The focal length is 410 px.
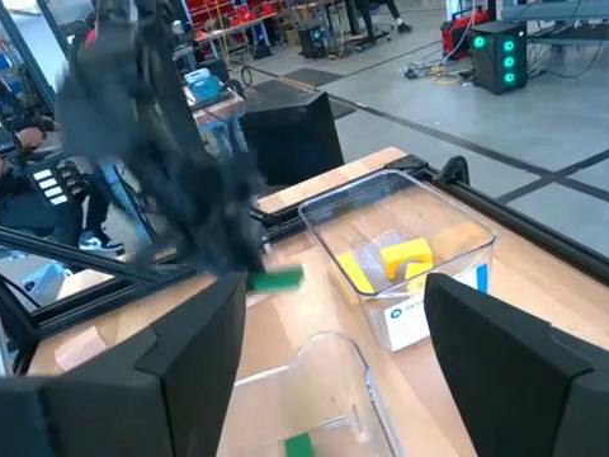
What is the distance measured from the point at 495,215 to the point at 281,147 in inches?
87.60

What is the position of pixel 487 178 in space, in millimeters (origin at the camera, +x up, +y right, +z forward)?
(280, 1018, 2286)

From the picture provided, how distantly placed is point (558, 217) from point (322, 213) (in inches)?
62.10

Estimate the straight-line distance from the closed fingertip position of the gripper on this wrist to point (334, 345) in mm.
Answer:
337

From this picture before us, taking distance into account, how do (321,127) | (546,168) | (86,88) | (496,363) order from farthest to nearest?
(321,127) > (546,168) > (86,88) > (496,363)

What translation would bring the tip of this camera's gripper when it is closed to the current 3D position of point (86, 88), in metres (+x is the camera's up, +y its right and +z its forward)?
(0.119, -0.166, 0.180)

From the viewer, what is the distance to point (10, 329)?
622 millimetres

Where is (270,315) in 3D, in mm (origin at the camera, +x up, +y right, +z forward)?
(-117, -46, 553)

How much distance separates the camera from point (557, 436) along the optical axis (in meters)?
0.062

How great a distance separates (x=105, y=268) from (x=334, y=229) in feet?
1.216

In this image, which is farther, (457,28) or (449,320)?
(457,28)

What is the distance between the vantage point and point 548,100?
9.782ft

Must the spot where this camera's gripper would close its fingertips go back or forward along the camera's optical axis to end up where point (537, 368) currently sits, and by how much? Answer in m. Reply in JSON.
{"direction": "back", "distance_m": 0.044}

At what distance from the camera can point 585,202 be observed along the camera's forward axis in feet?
6.160

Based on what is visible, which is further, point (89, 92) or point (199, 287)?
point (199, 287)

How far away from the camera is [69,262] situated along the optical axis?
61.2 centimetres

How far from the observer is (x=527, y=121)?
2788 mm

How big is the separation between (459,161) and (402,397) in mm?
432

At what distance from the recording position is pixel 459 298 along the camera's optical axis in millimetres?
90

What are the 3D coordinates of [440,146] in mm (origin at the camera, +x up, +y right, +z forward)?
(557, 924, 2789)

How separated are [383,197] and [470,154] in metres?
2.122

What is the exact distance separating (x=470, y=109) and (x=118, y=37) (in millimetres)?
3376

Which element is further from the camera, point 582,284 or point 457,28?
point 457,28

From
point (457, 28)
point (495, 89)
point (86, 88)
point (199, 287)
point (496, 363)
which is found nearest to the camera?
point (496, 363)

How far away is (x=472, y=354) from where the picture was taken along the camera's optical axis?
3.30 inches

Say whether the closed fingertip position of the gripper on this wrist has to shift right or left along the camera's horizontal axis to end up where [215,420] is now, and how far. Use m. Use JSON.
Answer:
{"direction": "left", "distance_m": 0.027}

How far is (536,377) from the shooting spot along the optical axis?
0.217ft
